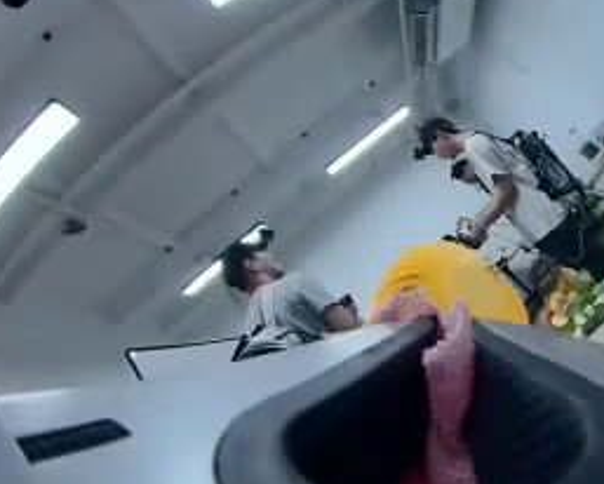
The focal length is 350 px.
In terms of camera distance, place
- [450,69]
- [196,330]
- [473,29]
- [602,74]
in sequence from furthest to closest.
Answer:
[196,330], [450,69], [473,29], [602,74]

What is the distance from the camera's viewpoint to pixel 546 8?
2.181 metres

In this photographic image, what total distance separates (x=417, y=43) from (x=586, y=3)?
1758mm

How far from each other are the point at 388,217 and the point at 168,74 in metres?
3.222

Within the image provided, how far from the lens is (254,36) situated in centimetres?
275.9

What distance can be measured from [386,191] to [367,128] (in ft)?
3.392

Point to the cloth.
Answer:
(452,438)

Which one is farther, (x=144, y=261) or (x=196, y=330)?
(x=196, y=330)

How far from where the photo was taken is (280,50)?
2882mm

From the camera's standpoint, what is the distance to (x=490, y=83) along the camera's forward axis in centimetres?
384.5

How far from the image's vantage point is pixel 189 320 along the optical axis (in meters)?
5.659

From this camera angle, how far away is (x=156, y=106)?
3057 millimetres

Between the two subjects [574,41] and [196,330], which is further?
[196,330]

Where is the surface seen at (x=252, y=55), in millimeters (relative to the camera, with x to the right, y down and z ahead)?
(-516, -1567, 2953)

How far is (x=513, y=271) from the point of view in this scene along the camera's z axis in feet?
13.902

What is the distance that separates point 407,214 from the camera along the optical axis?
475.7 cm

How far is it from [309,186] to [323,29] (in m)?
2.582

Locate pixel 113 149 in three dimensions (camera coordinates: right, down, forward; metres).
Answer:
(-1.561, -0.664, 2.943)
